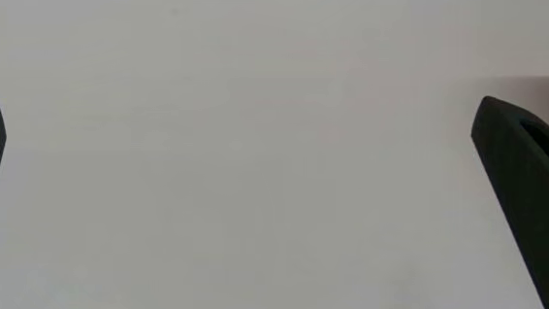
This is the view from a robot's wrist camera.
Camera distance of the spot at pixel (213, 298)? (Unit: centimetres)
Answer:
About 32.9 cm.
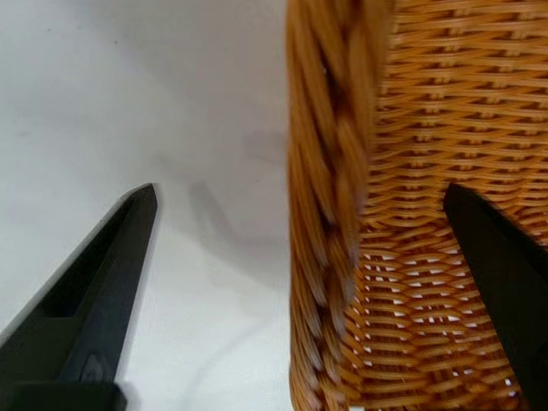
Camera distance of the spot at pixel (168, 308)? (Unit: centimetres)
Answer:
About 21.6 cm.
